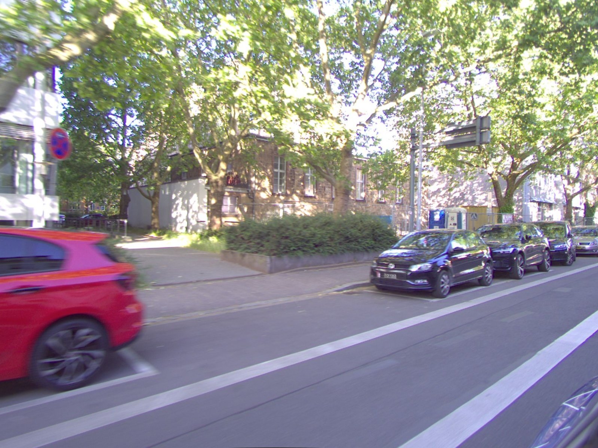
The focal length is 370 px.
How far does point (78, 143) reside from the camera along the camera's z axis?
32.7 metres

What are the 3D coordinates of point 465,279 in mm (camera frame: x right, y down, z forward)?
(3817, 1222, 8822)

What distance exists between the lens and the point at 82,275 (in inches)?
137

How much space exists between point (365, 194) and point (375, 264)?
3034cm

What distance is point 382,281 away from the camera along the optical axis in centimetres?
828

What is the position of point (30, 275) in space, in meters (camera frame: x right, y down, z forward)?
(-2.40, 0.44, 3.17)

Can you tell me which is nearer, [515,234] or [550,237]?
[515,234]

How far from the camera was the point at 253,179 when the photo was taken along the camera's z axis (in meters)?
28.5

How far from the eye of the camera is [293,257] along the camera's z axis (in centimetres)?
1052

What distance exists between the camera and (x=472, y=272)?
8926 millimetres

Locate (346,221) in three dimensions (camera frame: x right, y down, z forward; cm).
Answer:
(156, -9, 1245)

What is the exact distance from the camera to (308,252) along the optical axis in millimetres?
11044

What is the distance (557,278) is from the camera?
433 inches

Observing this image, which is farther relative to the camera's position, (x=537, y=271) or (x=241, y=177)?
(x=241, y=177)

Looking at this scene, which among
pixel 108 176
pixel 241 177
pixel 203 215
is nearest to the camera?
pixel 203 215

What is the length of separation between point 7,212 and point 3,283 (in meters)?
16.6

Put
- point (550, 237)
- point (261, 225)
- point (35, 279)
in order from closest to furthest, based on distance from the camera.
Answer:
point (35, 279), point (261, 225), point (550, 237)

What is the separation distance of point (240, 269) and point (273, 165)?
66.7 feet

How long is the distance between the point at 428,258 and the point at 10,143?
8.00 m

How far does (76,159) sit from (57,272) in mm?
32893

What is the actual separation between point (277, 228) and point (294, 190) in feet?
69.5

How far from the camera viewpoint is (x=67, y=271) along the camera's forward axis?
3403 mm
